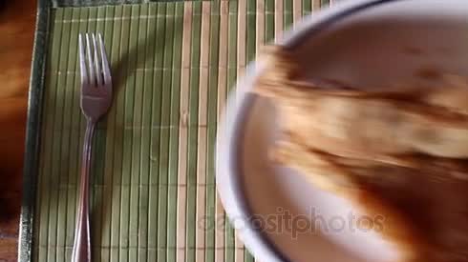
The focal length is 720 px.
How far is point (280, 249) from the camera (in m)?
0.50
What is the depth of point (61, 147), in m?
0.55
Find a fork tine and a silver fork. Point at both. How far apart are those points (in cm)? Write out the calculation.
Fork tine: pixel (104, 60), depth ≈ 56.1 cm
Silver fork: pixel (94, 113), depth ≈ 55.2 cm
Gap across the image ≈ 4.2 cm
Depth gap = 56.1 - 55.2 = 0.9 cm
Total distance = √(gap across the image² + depth gap²) = √(4.2² + 0.9²) = 4.3 cm
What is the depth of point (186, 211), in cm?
53.8
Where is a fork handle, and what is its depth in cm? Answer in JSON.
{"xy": [82, 214], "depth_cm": 53.6}
